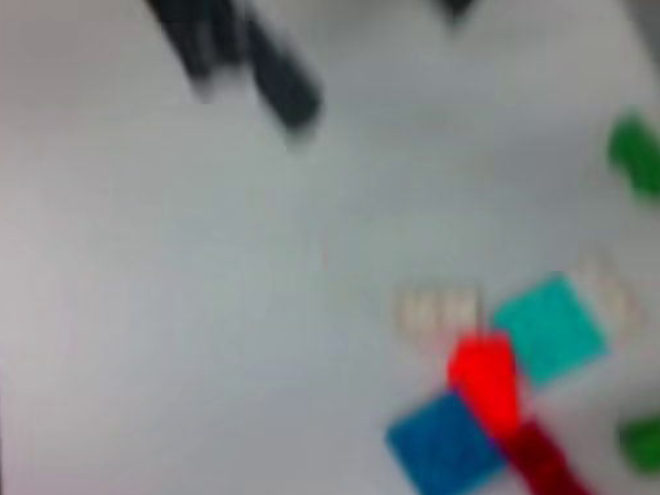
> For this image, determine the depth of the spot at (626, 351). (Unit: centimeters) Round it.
27 cm.
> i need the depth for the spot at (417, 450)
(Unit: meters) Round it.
0.27 m.
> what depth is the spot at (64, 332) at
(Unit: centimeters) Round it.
32 cm.
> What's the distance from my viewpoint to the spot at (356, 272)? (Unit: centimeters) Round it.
30 cm.
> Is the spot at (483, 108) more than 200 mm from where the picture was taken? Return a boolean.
True
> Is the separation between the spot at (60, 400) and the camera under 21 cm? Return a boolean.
False
